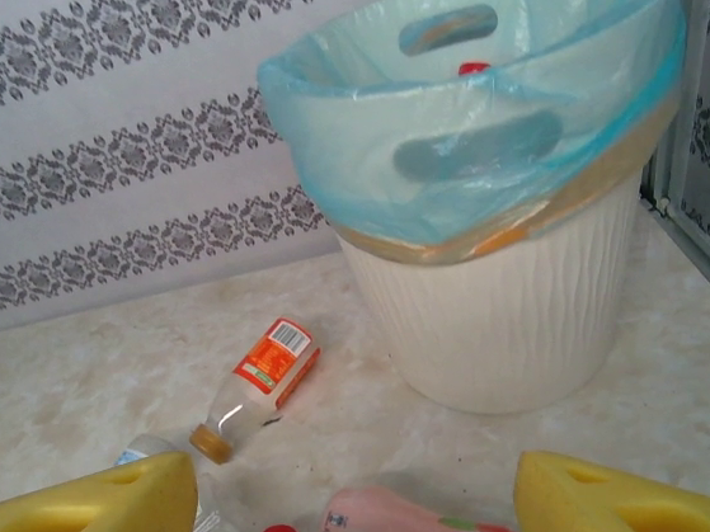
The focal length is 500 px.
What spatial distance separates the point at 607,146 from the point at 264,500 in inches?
14.90

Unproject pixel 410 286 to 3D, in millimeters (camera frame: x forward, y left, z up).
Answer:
(345, -38, -14)

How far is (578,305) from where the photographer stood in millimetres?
351

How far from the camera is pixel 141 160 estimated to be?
24.97 inches

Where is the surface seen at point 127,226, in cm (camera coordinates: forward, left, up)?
(68.9, 31.5, 5.4)

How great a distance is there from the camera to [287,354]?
19.31 inches

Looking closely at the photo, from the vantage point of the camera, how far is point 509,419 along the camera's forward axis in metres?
0.425

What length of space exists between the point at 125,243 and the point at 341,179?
0.511m

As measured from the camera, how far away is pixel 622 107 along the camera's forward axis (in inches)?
10.04

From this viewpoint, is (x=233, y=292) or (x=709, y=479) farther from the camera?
(x=233, y=292)

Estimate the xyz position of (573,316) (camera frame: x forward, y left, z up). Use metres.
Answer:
(0.355, -0.156, -0.036)

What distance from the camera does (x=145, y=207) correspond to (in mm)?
673

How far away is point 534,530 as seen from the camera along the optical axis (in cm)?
8.4

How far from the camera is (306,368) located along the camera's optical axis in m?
0.514

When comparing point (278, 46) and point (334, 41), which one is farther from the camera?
point (278, 46)

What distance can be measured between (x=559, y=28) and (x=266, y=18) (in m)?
0.301

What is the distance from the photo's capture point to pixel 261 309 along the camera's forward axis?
2.120ft

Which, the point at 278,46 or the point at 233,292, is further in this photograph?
the point at 233,292

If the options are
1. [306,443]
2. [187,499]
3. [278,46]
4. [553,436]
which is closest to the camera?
[187,499]

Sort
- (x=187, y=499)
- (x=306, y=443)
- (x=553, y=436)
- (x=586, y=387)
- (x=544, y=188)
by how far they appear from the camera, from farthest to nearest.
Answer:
(x=306, y=443)
(x=586, y=387)
(x=553, y=436)
(x=544, y=188)
(x=187, y=499)

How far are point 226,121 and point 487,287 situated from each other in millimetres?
416

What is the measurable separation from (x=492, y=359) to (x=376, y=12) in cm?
31.3

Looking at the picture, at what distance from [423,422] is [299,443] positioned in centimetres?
12.0
